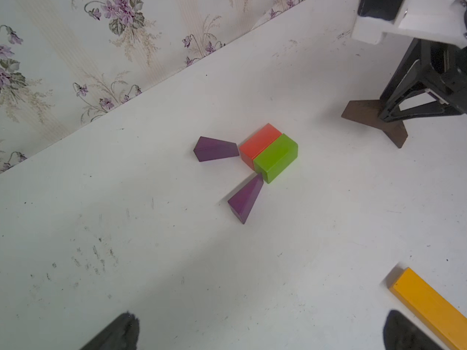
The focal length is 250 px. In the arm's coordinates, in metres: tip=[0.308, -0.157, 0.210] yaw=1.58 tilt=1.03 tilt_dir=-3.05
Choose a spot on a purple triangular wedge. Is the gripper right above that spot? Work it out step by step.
Purple triangular wedge: pixel (211, 148)
Spot straight below the gripper: (286, 339)
Offset right in the picture ~ -0.094 m
Offset up in the picture ~ 0.224 m
Picture right, in the arm's axes = (cos(yaw), sin(yaw)) = (cos(1.58), sin(1.58)) = (-0.009, 1.000)
Picture up, in the arm's axes = (-sin(yaw), cos(yaw)) = (-1.000, -0.009)
Move = offset right * picture right + offset up * picture up = -0.094 * (-0.009, 1.000) + 0.224 * (-1.000, -0.009) = (-0.223, -0.096) m
Goal = tip + move = (0.308, -0.157) + (-0.223, -0.096) = (0.085, -0.253) m
Distance to move = sqrt((-0.223)**2 + (-0.096)**2) = 0.243 m
Lined up (within 0.02 m)? 0.243 >= 0.02, so no
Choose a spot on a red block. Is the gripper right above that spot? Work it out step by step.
Red block: pixel (265, 136)
Spot straight below the gripper: (286, 339)
Offset right in the picture ~ -0.015 m
Offset up in the picture ~ 0.235 m
Picture right, in the arm's axes = (cos(yaw), sin(yaw)) = (cos(1.58), sin(1.58)) = (-0.009, 1.000)
Picture up, in the arm's axes = (-sin(yaw), cos(yaw)) = (-1.000, -0.009)
Move = offset right * picture right + offset up * picture up = -0.015 * (-0.009, 1.000) + 0.235 * (-1.000, -0.009) = (-0.235, -0.017) m
Goal = tip + move = (0.308, -0.157) + (-0.235, -0.017) = (0.073, -0.174) m
Distance to move = sqrt((-0.235)**2 + (-0.017)**2) = 0.236 m
Lined up (within 0.02 m)? 0.236 >= 0.02, so no
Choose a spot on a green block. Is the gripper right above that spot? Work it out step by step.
Green block: pixel (280, 153)
Spot straight below the gripper: (286, 339)
Offset right in the picture ~ 0.005 m (as if seen from straight overhead; perspective puts the point's pixel left of the landing spot)
Offset up in the picture ~ 0.206 m
Picture right, in the arm's axes = (cos(yaw), sin(yaw)) = (cos(1.58), sin(1.58)) = (-0.009, 1.000)
Picture up, in the arm's axes = (-sin(yaw), cos(yaw)) = (-1.000, -0.009)
Move = offset right * picture right + offset up * picture up = 0.005 * (-0.009, 1.000) + 0.206 * (-1.000, -0.009) = (-0.206, 0.003) m
Goal = tip + move = (0.308, -0.157) + (-0.206, 0.003) = (0.102, -0.154) m
Distance to move = sqrt((-0.206)**2 + 0.003**2) = 0.206 m
Lined up (within 0.02 m)? 0.206 >= 0.02, so no
